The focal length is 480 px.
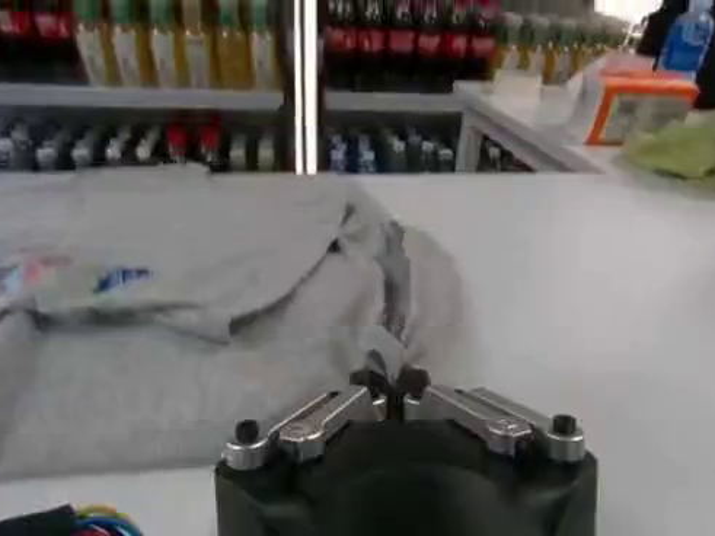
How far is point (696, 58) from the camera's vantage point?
2.530ft

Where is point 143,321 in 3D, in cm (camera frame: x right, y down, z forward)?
(-11.9, 3.0, 27.3)

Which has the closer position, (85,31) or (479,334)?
(479,334)

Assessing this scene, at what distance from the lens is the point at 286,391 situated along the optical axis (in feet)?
0.75

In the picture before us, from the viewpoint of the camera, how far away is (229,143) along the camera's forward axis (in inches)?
50.29

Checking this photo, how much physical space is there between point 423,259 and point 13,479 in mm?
246

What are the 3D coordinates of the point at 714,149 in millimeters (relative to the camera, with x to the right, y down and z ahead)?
(431, -143, 561)

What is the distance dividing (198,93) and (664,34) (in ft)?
3.39

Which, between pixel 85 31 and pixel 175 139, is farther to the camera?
pixel 175 139

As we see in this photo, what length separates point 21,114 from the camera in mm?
1290

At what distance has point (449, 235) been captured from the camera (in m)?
0.41

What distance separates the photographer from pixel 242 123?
1.36 metres

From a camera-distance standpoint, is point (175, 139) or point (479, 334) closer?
point (479, 334)

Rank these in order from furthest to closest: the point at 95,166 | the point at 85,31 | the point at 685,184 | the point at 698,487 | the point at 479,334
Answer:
the point at 95,166, the point at 85,31, the point at 685,184, the point at 479,334, the point at 698,487

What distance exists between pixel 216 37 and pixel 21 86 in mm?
422

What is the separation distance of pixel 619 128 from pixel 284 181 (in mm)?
519

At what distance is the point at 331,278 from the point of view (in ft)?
1.01

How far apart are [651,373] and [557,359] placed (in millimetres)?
54

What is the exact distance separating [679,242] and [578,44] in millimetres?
1039

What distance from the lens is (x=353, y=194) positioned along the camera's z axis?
1.432 ft

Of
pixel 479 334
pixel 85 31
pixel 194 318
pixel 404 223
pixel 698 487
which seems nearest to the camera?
pixel 698 487

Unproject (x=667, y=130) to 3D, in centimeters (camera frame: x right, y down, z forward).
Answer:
(38.8, -17.2, 58.5)

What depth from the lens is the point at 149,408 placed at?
0.22m
